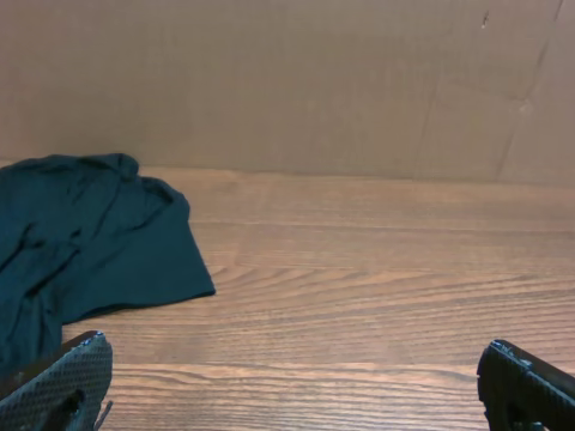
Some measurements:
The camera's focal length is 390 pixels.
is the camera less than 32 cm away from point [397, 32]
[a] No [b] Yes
a
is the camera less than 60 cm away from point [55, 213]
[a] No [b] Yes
b
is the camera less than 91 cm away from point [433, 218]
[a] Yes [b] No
a
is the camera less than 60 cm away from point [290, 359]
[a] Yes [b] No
a
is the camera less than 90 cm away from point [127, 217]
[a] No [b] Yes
b
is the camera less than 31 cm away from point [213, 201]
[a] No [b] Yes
a
